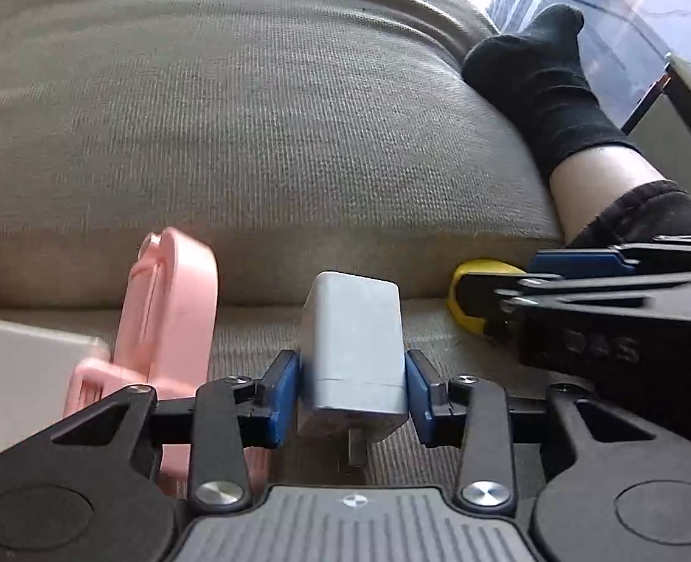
The z-distance from the camera to the grey-green sofa at pixel (206, 89) is 22.1 cm.
The z-distance from the camera to point (639, 133) is 53.5 cm.
The z-distance from the camera to point (249, 427) is 9.8 cm.
The z-distance from the camera to point (396, 212) is 21.3 cm.
The z-distance from the camera to point (78, 324) is 16.3 cm.
The z-distance from the camera to point (644, 54) is 140.9 cm.
